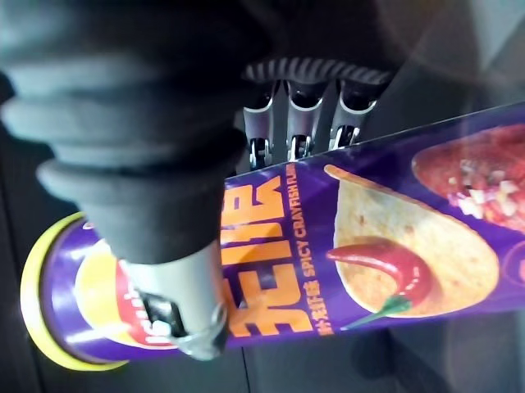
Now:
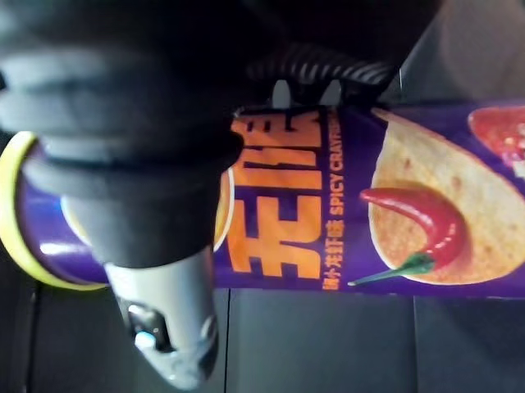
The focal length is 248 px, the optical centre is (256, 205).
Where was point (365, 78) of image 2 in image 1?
on the gripper
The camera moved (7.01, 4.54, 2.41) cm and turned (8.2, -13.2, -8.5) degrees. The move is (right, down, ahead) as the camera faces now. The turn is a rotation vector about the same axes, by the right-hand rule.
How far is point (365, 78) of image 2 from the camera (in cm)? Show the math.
In image 1: it moves with the camera, so can't triangulate
Estimated depth ≈ 8.0 cm
